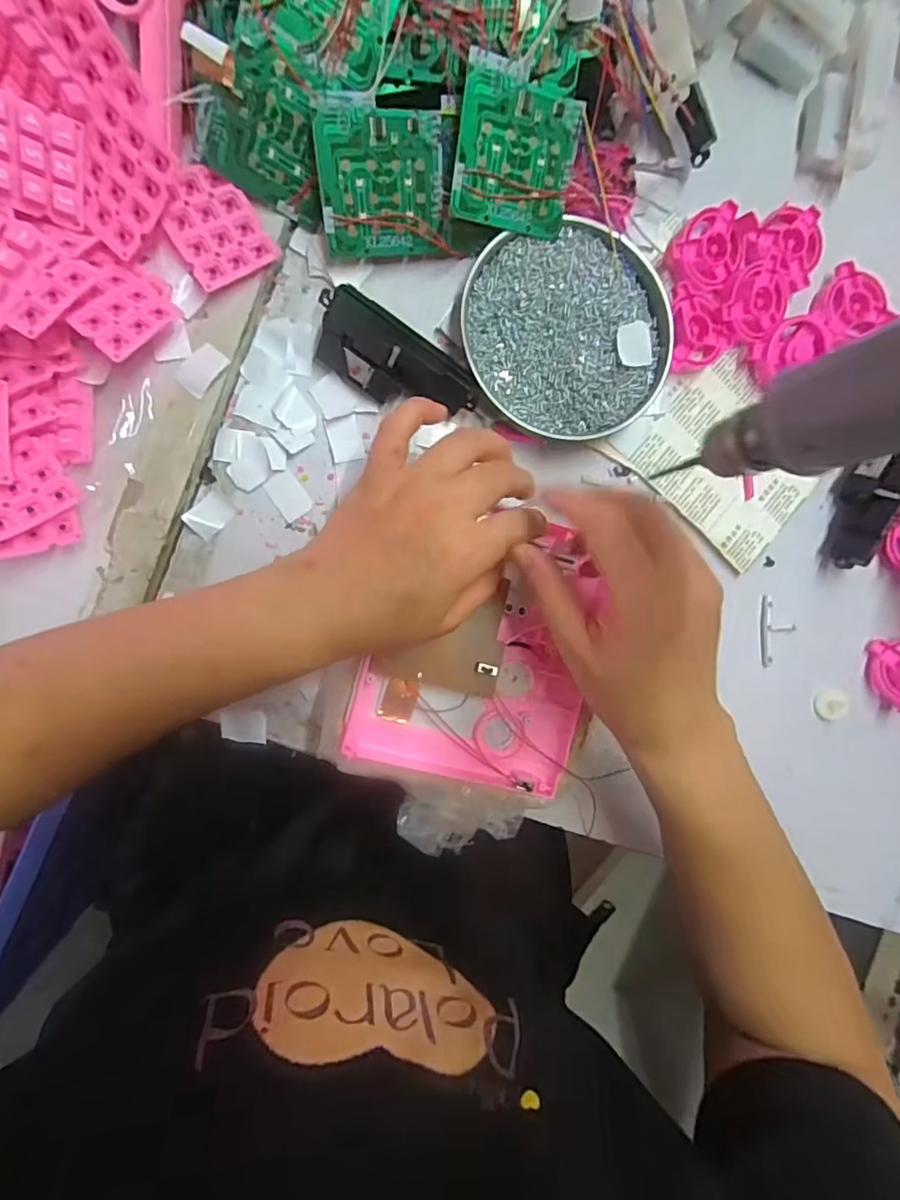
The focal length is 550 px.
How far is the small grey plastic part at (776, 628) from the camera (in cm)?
39.6
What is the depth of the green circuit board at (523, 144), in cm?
31.5
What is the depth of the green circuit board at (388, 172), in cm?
31.5
